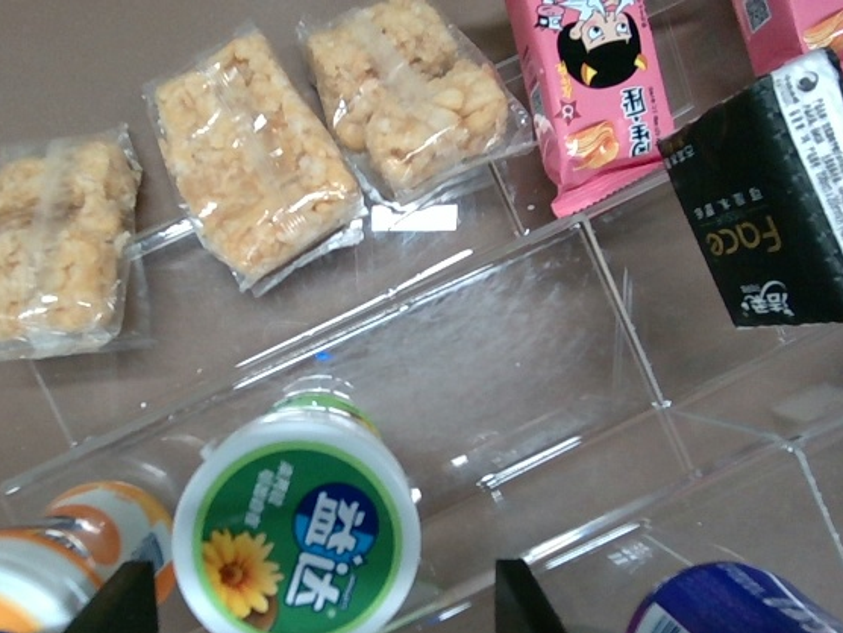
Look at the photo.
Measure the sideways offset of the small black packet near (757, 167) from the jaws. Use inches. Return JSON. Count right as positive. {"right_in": 4.8}
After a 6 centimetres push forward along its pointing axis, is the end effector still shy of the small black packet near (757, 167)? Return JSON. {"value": false}
